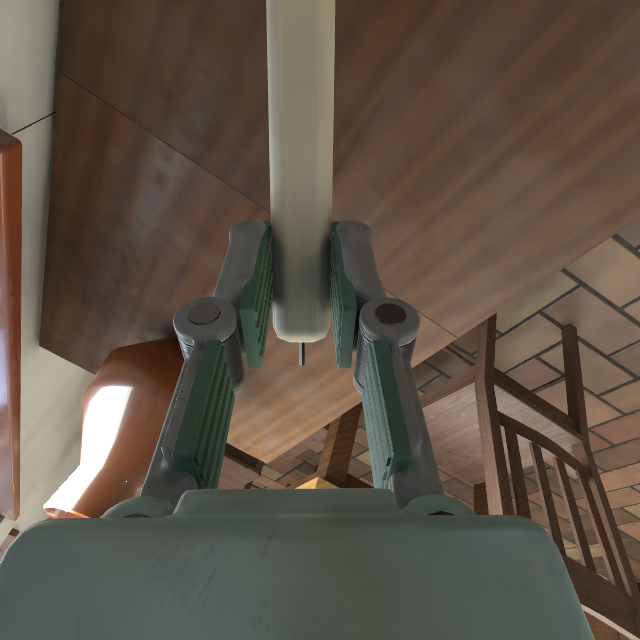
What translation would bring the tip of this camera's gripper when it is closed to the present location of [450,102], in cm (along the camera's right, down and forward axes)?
(9.9, -14.1, 16.4)

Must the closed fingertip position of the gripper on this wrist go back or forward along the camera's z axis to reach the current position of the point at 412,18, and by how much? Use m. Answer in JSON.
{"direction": "forward", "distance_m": 0.136}

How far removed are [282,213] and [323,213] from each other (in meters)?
0.013

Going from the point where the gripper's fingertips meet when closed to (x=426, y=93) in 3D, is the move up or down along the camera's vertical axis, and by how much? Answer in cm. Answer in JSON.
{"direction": "up", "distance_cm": 14.7}

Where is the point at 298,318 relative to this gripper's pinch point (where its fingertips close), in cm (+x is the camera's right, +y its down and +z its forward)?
(-0.1, 1.3, 0.5)

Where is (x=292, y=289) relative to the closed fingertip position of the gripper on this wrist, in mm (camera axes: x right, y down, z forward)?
(-3, 4, 2)

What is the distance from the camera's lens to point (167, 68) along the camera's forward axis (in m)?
0.333

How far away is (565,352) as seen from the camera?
141.4 centimetres

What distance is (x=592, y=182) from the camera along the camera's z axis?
0.312m

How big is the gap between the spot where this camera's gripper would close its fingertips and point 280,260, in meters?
0.009

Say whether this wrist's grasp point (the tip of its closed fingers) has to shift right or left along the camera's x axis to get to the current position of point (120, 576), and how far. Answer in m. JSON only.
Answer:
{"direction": "left", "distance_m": 0.017}

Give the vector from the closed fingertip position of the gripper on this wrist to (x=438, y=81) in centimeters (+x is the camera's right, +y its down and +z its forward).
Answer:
(8.8, -15.2, 15.7)

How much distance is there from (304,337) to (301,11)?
9.6 centimetres

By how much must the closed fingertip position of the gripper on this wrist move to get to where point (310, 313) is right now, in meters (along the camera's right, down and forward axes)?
(0.003, 0.012, 0.004)

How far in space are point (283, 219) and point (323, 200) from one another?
1.4 centimetres

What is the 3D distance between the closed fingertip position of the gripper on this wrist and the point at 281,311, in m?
0.014

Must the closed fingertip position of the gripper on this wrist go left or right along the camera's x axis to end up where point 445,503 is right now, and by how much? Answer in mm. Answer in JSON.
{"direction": "right", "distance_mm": 27}

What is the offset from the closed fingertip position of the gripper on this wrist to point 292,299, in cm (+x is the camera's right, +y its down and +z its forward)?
(-0.3, 0.7, 0.3)

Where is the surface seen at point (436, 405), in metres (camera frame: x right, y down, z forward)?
(0.344, 0.252, 1.241)

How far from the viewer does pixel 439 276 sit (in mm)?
405
